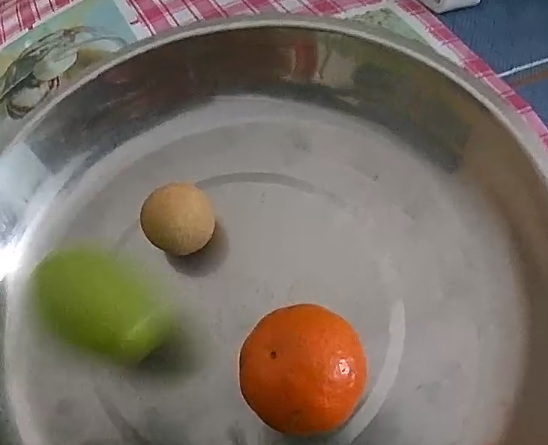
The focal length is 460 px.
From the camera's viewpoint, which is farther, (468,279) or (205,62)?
(205,62)

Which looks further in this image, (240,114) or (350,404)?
(240,114)

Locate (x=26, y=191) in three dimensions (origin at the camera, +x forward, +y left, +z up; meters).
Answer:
(0.170, 0.100, 0.018)

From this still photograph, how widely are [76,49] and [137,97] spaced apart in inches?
3.57

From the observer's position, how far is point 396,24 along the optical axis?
0.701ft

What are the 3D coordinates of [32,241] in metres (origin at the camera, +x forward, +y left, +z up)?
(0.171, 0.098, -0.004)

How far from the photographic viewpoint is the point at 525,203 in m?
0.14

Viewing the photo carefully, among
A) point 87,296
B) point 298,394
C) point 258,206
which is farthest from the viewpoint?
point 258,206

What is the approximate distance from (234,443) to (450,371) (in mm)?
73

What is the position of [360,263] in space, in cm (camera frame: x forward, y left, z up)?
(15.7, -3.0, -1.3)

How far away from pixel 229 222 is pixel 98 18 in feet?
0.57

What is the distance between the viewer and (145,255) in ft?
0.55

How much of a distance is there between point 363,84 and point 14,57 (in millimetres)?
213

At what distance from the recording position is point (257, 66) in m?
0.18

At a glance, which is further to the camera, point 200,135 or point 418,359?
point 200,135

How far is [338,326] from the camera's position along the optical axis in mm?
117

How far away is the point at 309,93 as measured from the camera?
182mm

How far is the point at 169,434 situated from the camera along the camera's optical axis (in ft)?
0.44

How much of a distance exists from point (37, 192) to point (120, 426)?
102 mm

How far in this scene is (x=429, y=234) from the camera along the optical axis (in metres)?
0.16

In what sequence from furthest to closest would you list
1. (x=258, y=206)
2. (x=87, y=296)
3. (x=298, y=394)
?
(x=258, y=206), (x=87, y=296), (x=298, y=394)

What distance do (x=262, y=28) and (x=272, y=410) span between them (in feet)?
0.47

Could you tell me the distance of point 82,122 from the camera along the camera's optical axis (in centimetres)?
17.9
